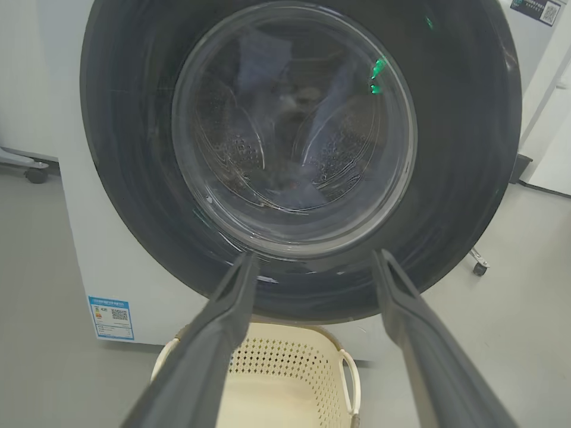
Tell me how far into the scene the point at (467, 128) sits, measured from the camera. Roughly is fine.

The camera is 286 millimetres from the point at (467, 128).

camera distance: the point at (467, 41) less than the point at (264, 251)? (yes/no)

yes

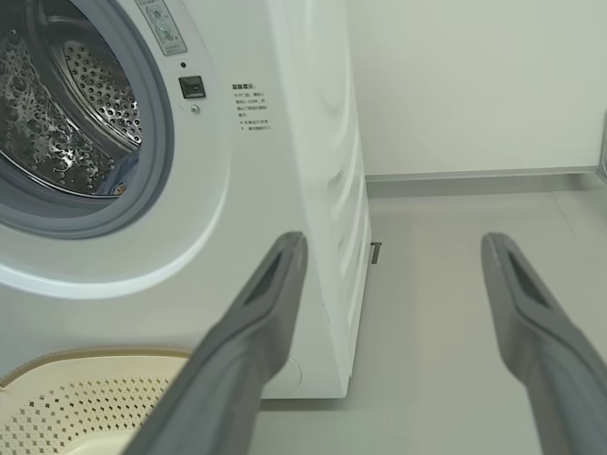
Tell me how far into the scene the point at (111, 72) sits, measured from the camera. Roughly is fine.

The camera is 766 millimetres from the point at (111, 72).

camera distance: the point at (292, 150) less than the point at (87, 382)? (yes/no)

yes

